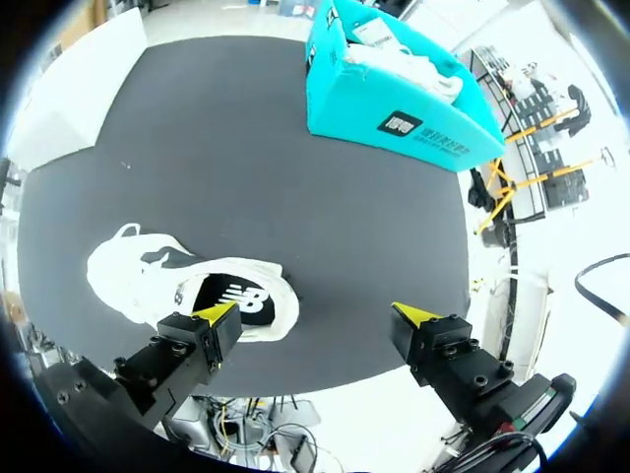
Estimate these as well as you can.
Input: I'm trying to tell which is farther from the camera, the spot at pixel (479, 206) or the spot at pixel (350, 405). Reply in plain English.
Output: the spot at pixel (479, 206)
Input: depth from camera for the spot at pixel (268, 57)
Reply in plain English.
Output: 0.304 m, roughly.
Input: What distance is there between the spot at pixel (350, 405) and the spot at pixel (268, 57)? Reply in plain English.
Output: That's roughly 1.709 m.
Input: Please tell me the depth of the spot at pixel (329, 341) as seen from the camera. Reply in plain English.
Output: It's roughly 0.279 m from the lens.
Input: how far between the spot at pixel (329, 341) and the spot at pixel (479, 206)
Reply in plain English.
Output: About 2.165 m apart.
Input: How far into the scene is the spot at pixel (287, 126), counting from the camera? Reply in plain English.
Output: The depth is 0.298 m.
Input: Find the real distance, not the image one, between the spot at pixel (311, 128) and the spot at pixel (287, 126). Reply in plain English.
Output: Just about 0.039 m.
